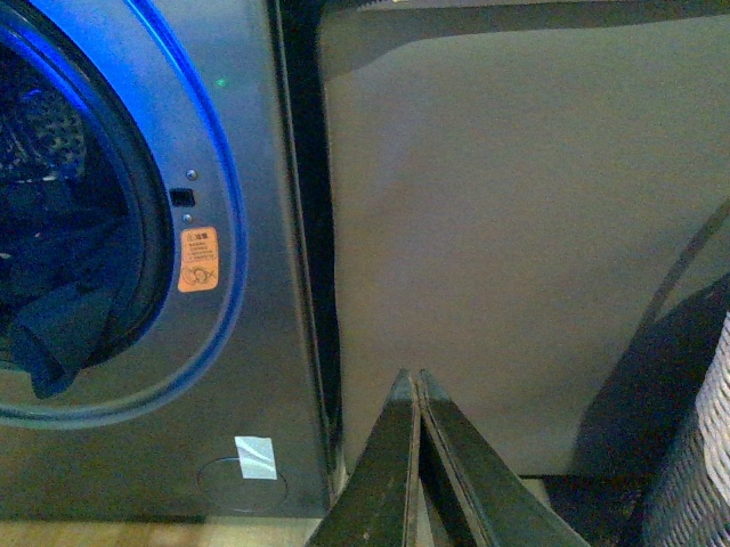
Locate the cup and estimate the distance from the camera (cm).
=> I can't see the cup here.
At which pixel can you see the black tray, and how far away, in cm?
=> This photo doesn't show any black tray.
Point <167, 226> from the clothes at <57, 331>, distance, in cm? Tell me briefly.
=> Just about 14.6 centimeters.
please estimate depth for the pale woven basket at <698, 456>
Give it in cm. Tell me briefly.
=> Estimated at 35.7 centimeters.
